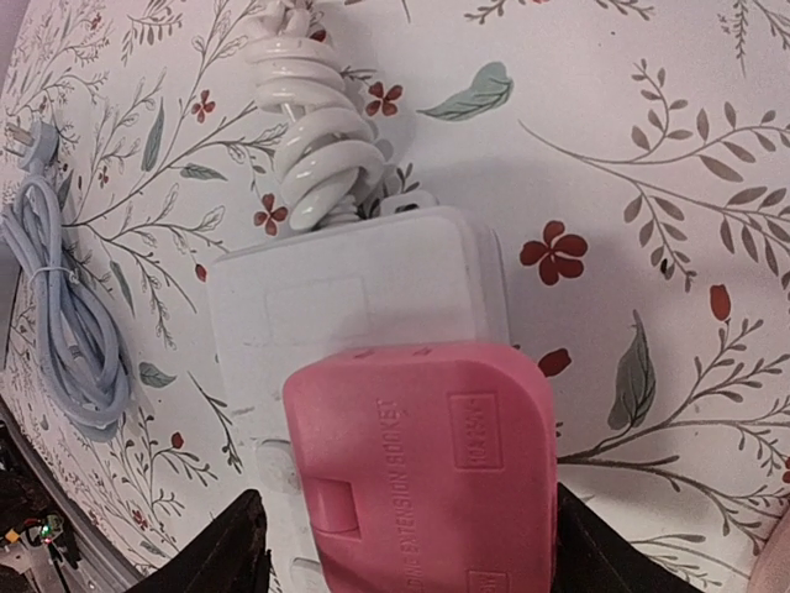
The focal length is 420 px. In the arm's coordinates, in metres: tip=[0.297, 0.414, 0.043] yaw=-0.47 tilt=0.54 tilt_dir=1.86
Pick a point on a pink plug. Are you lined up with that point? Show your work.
Pink plug: pixel (426, 470)
Where the gripper would land: (401, 511)
Error right in the image ≈ 0.011 m
Error up in the image ≈ 0.022 m
Image right, in the arm's axes = (cos(yaw), sin(yaw)) = (cos(-0.47), sin(-0.47)) = (0.892, -0.453)
Image up, in the arm's axes = (-sin(yaw), cos(yaw)) = (0.453, 0.892)
Move = error right × image right + error up × image up = 0.011 × (0.892, -0.453) + 0.022 × (0.453, 0.892) = (0.020, 0.015) m
New position = tip + move = (0.297, 0.414) + (0.020, 0.015) = (0.317, 0.429) m
Distance to move = √(0.020² + 0.015²) = 0.025 m
Lined up (within 0.02 m)? 0.025 ≥ 0.02, so no
